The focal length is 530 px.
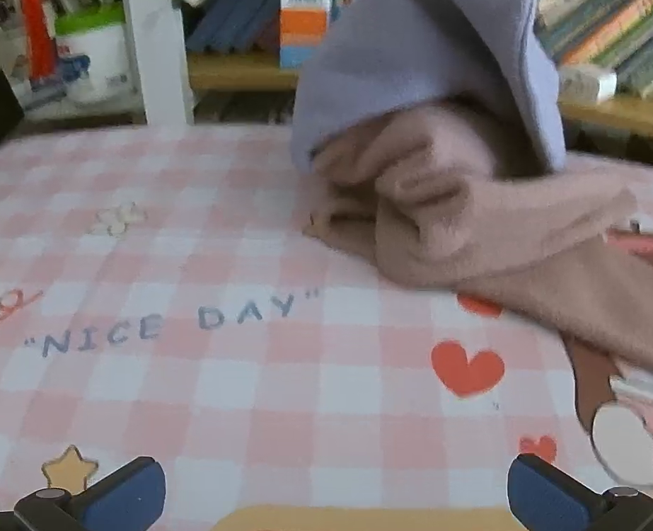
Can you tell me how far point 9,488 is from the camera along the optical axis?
173 mm

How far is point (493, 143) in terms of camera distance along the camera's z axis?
278 millimetres

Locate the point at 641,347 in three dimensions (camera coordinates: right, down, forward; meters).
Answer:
(0.156, 0.037, 0.226)

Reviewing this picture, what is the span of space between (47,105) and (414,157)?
46.7 cm

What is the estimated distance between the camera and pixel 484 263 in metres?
0.264

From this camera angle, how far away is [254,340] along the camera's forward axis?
0.241m

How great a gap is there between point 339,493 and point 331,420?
34 millimetres

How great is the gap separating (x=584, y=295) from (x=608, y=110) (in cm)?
25.5

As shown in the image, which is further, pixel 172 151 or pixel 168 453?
pixel 172 151

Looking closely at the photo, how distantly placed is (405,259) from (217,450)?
0.132m

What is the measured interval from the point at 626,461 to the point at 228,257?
226 mm

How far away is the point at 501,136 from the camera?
0.925 ft

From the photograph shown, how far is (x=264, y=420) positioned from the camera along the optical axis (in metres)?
0.205

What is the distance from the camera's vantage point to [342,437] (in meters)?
0.199

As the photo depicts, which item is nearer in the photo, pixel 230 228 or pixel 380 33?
pixel 380 33

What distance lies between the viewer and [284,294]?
26.7 centimetres

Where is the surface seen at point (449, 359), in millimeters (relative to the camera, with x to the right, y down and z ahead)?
(56, 42, 232)

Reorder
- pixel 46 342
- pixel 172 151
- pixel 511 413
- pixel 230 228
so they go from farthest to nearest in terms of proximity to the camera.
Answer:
pixel 172 151, pixel 230 228, pixel 46 342, pixel 511 413

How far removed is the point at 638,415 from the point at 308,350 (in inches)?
6.14

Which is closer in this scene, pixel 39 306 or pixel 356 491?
pixel 356 491

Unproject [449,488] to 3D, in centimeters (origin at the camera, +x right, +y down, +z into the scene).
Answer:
(4.6, 8.2, 18.0)

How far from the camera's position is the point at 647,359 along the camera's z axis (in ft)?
0.725

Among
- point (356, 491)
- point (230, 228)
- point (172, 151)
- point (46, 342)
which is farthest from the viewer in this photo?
point (172, 151)
